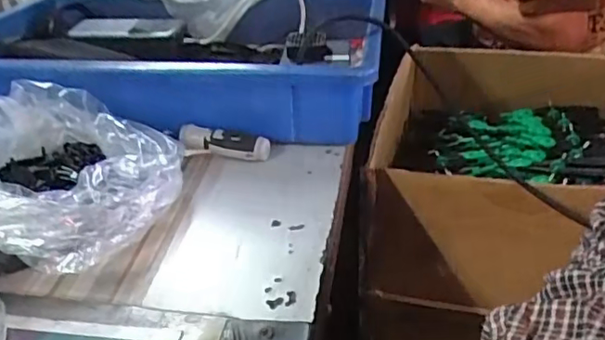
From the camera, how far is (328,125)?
50.8cm

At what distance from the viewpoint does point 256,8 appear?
760mm

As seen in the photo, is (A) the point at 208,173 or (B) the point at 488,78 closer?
(A) the point at 208,173

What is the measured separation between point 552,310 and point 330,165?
24.1 centimetres

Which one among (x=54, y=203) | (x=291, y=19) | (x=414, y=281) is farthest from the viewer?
(x=291, y=19)

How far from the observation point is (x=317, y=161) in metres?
0.498

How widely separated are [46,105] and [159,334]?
0.278 m

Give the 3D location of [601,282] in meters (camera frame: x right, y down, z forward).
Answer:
(0.162, 0.061, 0.304)

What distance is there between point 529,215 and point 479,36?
65.6cm

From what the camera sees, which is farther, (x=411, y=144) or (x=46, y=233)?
(x=411, y=144)

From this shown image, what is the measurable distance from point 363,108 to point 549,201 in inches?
7.98

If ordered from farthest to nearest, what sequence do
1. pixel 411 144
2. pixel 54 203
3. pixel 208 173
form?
1. pixel 411 144
2. pixel 208 173
3. pixel 54 203

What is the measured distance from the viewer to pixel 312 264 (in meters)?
0.372

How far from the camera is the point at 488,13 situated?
3.547ft

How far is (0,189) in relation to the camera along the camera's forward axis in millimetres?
380

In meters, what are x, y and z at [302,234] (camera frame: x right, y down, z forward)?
(0.000, 0.045, 0.403)

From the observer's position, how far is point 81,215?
1.222 feet

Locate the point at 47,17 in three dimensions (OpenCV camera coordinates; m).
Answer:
(-0.330, -0.198, 0.768)

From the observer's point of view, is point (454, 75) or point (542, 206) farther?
point (454, 75)

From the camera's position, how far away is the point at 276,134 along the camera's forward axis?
52.2 cm

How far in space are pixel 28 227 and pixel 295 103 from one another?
0.231 m

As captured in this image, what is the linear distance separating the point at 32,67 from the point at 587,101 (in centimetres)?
77.4

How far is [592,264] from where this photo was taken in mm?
327
